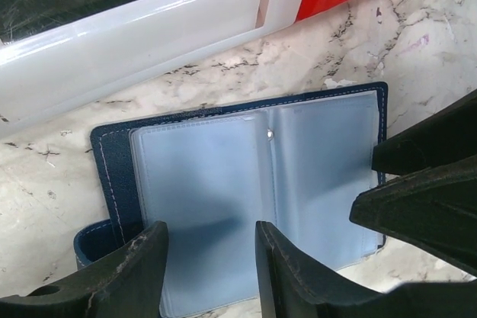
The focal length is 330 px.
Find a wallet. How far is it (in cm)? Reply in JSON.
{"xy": [210, 171], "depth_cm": 15.5}
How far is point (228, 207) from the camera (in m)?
0.16
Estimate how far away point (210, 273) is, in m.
0.17
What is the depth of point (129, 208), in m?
0.14
